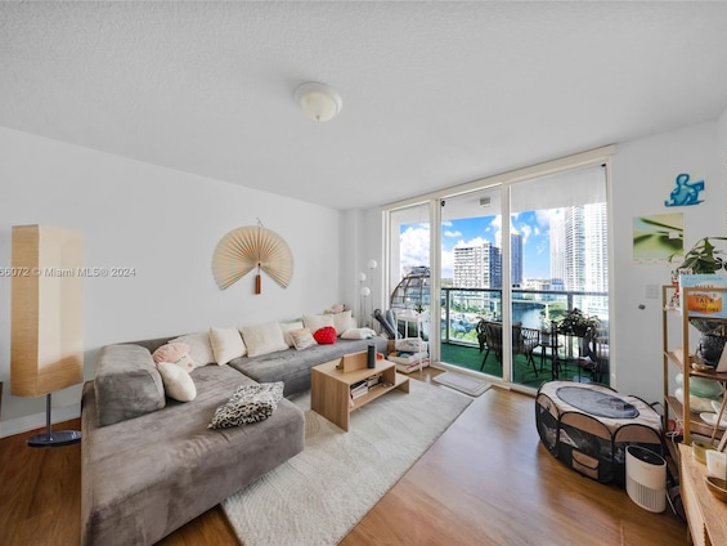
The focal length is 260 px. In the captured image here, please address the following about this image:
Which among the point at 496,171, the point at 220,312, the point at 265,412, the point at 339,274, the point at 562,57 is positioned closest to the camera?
the point at 562,57

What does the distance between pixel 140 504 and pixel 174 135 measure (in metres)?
2.50

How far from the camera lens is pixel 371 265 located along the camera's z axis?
4215mm

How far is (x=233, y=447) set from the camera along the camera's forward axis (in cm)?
157

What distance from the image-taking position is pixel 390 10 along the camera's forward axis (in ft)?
3.76

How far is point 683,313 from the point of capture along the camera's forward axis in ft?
3.89

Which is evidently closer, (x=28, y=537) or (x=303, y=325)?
(x=28, y=537)

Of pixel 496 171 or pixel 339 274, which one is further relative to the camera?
pixel 339 274

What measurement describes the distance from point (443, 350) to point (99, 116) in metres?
4.39

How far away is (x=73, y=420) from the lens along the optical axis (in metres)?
2.56

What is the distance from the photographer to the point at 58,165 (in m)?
2.50

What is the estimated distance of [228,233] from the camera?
11.3ft

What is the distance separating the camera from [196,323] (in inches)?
127

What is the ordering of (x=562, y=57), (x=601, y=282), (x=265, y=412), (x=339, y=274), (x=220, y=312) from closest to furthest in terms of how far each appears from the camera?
(x=562, y=57) → (x=265, y=412) → (x=601, y=282) → (x=220, y=312) → (x=339, y=274)

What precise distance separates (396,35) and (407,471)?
254 centimetres

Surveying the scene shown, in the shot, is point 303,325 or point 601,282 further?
point 303,325

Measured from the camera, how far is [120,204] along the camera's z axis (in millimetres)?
2769

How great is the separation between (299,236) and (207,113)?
2249 mm

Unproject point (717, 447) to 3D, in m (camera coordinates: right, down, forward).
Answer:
(1.78, 0.87, 1.17)

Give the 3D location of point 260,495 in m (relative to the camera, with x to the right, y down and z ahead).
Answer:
(-0.60, 1.33, 1.62)

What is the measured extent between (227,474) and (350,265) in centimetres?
346

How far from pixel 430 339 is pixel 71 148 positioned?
4.30 m

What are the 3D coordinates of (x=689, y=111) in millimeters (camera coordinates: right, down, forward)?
(2339, -1156, 1688)
